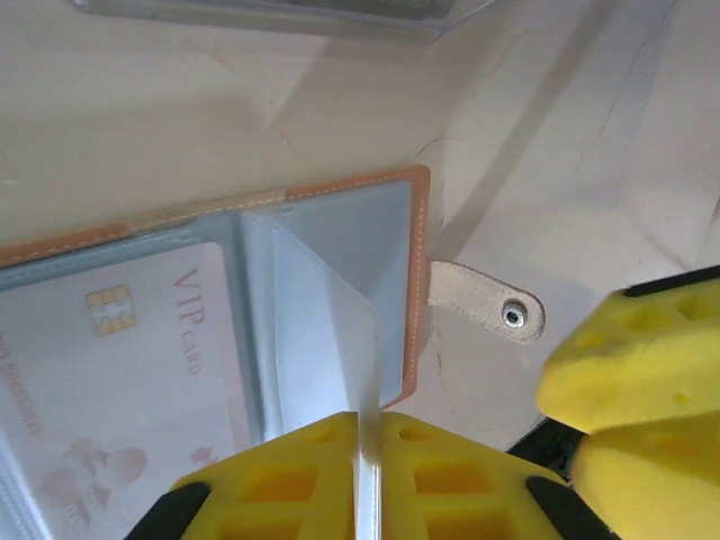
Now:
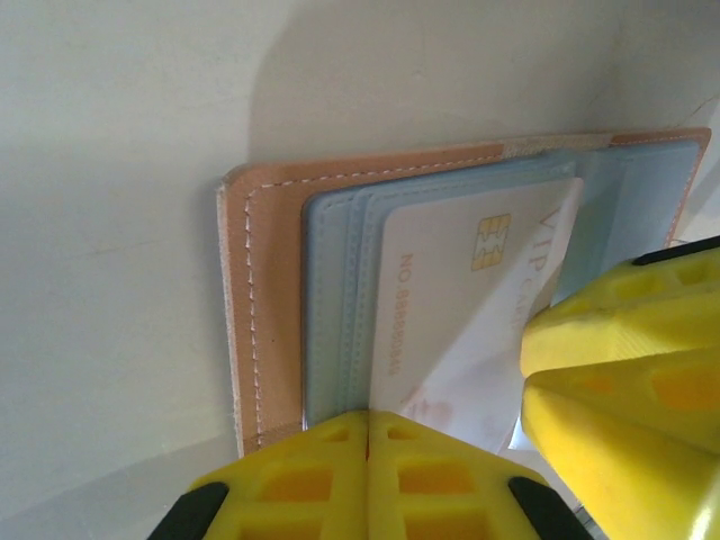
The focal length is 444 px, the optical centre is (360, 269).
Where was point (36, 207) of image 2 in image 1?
out of view
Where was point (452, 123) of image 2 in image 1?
[76, 208]
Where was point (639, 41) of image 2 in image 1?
[306, 106]
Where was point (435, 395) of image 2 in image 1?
[122, 438]
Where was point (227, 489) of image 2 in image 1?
on the gripper
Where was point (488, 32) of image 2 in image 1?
[88, 130]
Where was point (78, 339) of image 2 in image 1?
out of view
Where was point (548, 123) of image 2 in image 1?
[210, 189]
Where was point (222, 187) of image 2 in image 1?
out of view
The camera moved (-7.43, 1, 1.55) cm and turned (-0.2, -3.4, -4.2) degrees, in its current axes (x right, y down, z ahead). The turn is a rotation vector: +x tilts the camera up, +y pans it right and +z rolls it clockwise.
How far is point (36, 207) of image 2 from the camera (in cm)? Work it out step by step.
Same point in image 1: out of view, so can't triangulate
Estimated depth ≈ 5.3 cm
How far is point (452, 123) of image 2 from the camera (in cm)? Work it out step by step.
Same point in image 1: (76, 208)
Lens distortion: small
Without the rotation = (76, 208) rotated by (0.2, 3.4, 4.2) degrees = (117, 190)
Parallax in x = 117 - 452 = -335 px
Pixels from centre = 117 - 360 = -243 px
Depth = (focal length * move right - pixels from centre * move ahead) / parallax = (444 * (-7.43) - (-243) * 1.55) / (-335) = (-3298.92 - (-376.65)) / (-335) = -2922.27 / (-335) = 8.7 cm
